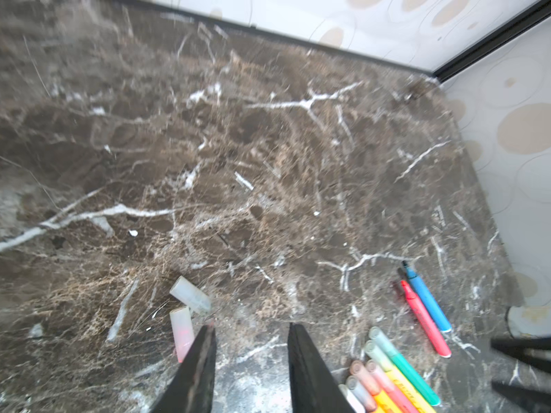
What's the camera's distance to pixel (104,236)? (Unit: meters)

I'd estimate 0.171 m.

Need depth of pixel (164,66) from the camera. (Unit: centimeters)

Somewhere near 23.1 cm.

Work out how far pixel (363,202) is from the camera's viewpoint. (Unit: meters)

Around 0.357 m.

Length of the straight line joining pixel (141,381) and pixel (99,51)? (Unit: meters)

Best guess: 0.269 m.

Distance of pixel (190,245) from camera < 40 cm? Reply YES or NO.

YES

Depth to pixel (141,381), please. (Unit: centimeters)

Roughly 16.4 cm.

